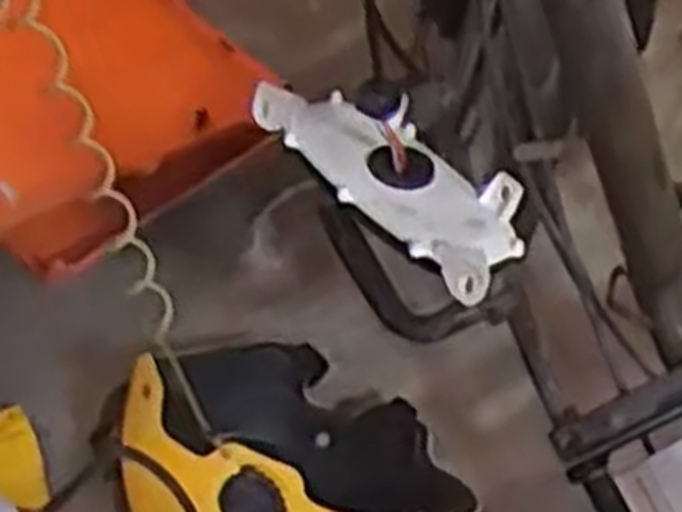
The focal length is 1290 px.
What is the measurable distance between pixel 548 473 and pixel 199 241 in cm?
35.7

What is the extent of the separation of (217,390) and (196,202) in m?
0.187

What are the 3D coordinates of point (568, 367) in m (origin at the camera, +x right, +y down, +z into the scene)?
(0.204, 0.099, 1.147)

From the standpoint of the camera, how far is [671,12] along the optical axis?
126.8 centimetres

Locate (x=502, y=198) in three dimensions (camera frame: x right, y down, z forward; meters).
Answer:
(0.068, -0.024, 0.542)

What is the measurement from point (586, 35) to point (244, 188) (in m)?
0.502

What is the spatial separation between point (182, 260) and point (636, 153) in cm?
49.5

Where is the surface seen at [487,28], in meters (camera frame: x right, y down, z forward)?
(0.076, -0.117, 0.668)

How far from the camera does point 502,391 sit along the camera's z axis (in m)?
1.043

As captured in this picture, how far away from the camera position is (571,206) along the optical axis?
3.867 ft

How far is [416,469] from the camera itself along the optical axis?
38.63 inches

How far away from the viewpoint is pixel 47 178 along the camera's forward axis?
0.989m

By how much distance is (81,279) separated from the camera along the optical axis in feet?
3.581

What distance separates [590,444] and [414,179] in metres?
0.306

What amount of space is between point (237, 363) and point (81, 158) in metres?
0.185

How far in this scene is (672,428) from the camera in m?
0.780

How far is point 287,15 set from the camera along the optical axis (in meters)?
1.278

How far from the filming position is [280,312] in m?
1.076
